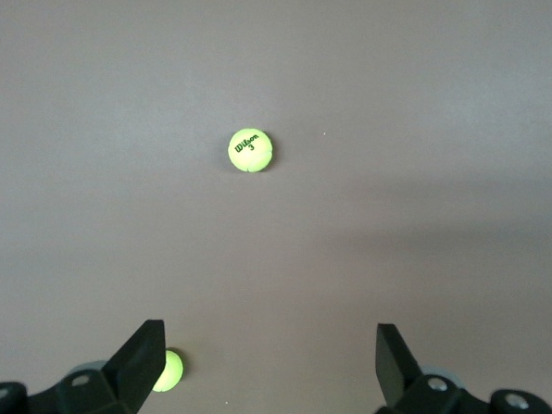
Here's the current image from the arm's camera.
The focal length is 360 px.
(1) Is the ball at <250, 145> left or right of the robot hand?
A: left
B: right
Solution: A
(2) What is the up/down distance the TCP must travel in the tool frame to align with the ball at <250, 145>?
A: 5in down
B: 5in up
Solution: B
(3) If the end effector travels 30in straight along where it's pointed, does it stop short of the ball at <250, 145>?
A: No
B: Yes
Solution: A
